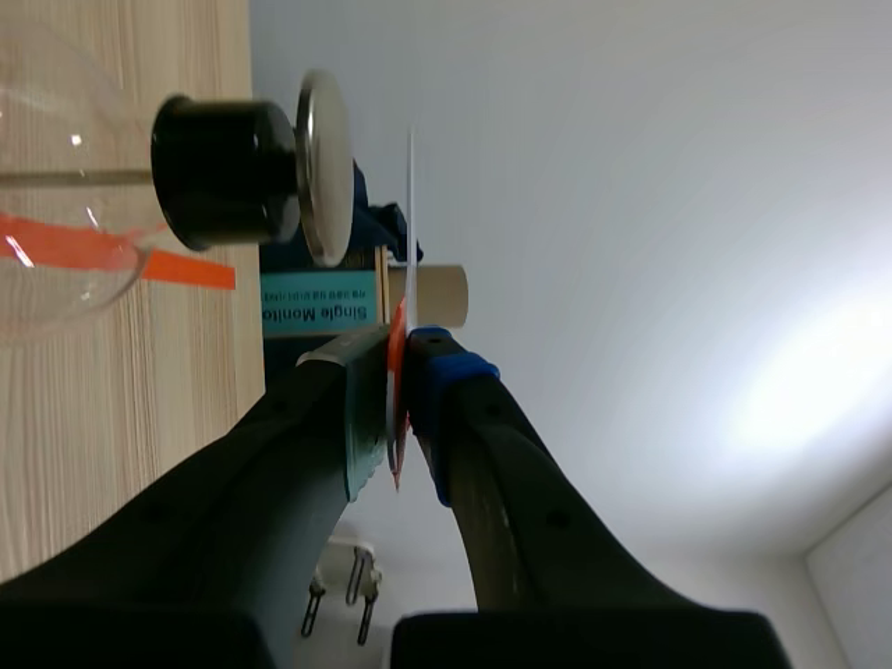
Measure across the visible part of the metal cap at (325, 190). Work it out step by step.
True size ≈ 4.8 cm
Edges: (319, 71), (329, 264)
Apparent size = √((329 − 319)² + (264 − 71)²) = 193 px
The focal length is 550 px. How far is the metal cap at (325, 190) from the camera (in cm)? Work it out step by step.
Distance = focal length × true size / apparent size = 550 × 4.8 / 193 = 13.7 cm
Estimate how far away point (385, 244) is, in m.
0.603
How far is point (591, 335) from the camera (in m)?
1.425
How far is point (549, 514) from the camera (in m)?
0.067
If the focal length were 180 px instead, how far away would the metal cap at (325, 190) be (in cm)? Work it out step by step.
Distance = focal length × true size / apparent size = 180 × 4.8 / 193 = 4.5 cm
